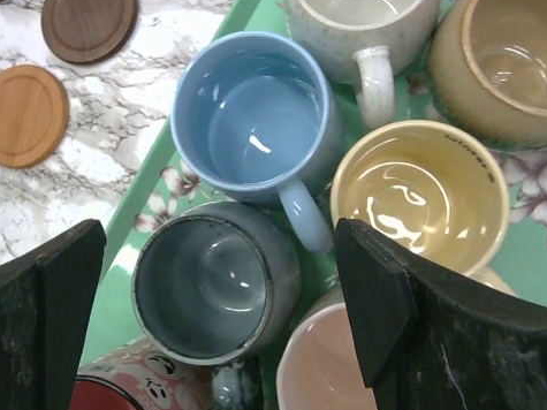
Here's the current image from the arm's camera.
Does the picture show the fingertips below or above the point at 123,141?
below
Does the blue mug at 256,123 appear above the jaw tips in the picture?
yes
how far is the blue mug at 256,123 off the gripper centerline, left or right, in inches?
right 0.8
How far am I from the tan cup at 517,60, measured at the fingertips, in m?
0.246
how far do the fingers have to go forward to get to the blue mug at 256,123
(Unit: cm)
15.7
